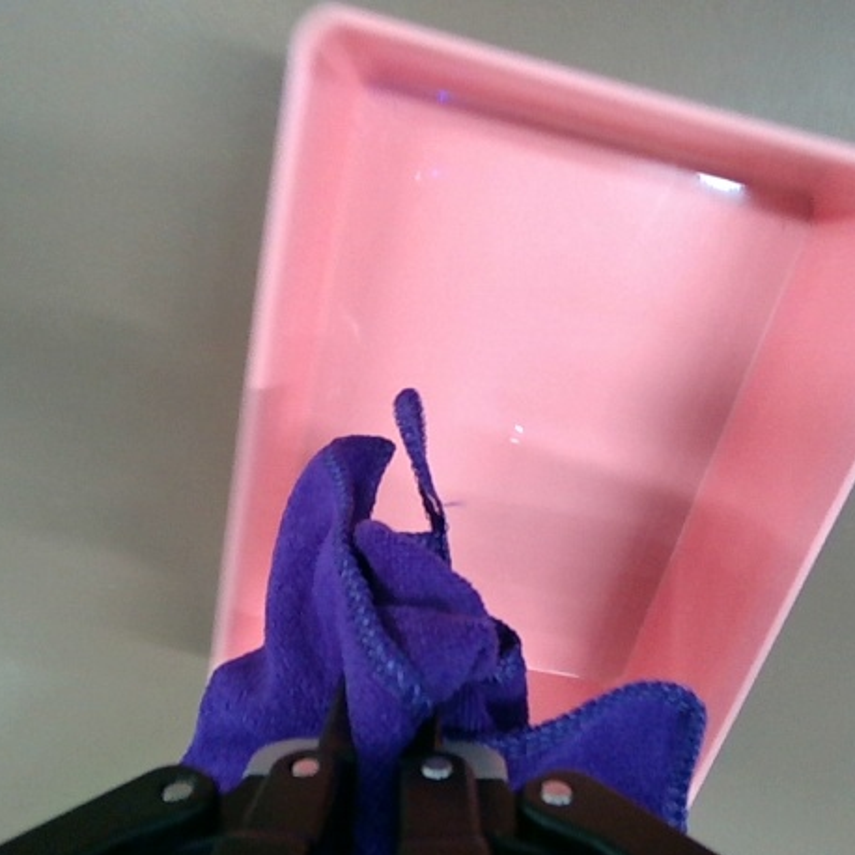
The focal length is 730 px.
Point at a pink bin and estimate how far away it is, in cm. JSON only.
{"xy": [654, 307], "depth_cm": 35.7}
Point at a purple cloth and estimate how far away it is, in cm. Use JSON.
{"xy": [372, 607], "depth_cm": 14.9}
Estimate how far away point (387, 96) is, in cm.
31.7
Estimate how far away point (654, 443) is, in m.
0.386
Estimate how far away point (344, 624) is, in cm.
14.5
